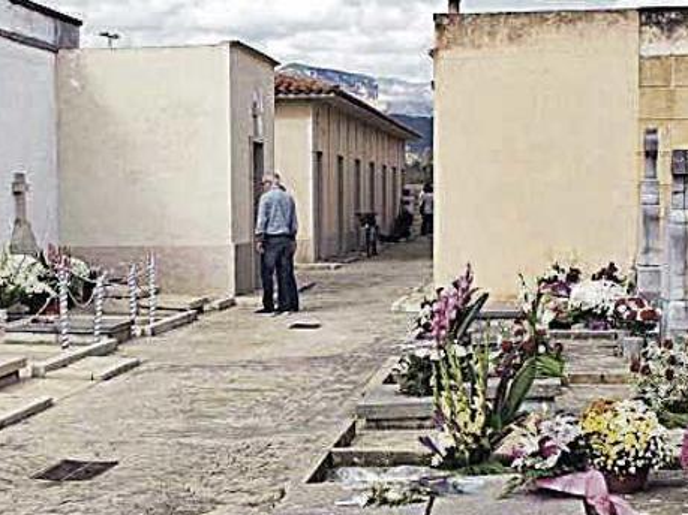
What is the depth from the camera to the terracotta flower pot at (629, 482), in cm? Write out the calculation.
Edge pixels: (603, 476), (649, 473)
Real size across the view ≈ 21.3 cm
Apparent size = √((649 − 603)² + (476 − 473)²) = 46 px
Focal length ≈ 1570 px
Distance = focal length × real size ÷ apparent size = 1570 × 21.3 ÷ 46 = 727.0 cm
